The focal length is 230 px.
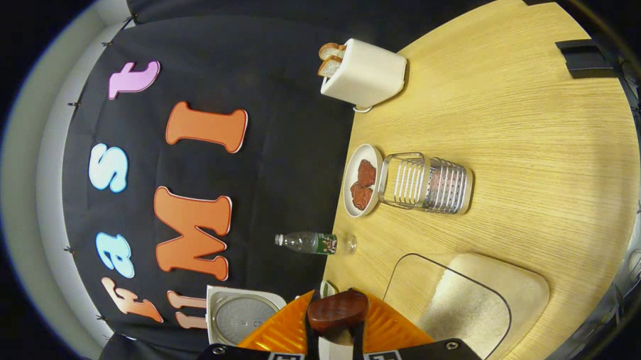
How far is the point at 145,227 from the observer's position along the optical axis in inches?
25.64

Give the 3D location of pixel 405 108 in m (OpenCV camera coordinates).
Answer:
(0.190, -0.188, 0.466)

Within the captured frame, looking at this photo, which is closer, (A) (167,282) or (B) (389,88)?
(B) (389,88)

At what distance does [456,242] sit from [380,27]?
0.85 m

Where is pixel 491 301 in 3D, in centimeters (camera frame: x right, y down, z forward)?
(20.2, 16.2, 17.3)

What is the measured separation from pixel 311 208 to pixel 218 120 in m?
0.49

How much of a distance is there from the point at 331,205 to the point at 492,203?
0.63 m

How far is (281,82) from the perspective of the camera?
730 mm

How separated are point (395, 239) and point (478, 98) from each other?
0.35 m

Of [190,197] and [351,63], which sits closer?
[351,63]

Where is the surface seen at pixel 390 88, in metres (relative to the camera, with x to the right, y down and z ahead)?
(0.151, -0.234, 0.451)

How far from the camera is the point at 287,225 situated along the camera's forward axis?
2.609 ft

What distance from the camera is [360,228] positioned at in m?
0.61

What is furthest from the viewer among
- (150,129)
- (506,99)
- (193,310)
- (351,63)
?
(193,310)

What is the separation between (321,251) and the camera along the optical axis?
562 millimetres

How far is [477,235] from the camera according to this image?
0.25 meters

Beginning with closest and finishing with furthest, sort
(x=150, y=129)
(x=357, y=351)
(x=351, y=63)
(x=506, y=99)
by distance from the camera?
(x=357, y=351), (x=506, y=99), (x=351, y=63), (x=150, y=129)

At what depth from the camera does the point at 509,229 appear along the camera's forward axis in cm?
19.7

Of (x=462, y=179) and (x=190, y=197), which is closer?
(x=462, y=179)

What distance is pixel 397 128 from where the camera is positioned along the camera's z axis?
494 mm

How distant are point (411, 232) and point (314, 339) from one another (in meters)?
0.36

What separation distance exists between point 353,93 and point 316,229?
0.55 meters

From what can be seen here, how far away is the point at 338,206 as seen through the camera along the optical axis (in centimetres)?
81.6
